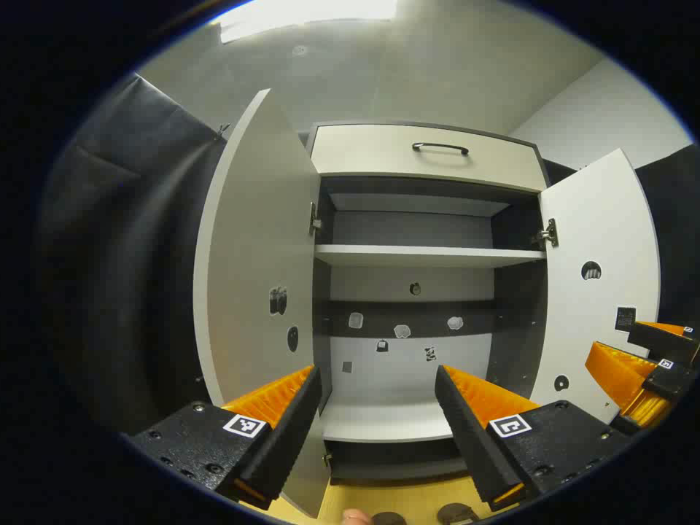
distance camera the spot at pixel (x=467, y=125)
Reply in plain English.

124.2 cm or so.

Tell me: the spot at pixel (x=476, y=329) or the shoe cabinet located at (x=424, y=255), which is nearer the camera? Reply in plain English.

Going with the shoe cabinet located at (x=424, y=255).

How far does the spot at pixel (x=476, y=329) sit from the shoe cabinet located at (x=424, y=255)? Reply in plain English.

Roughly 40.6 cm in a straight line.

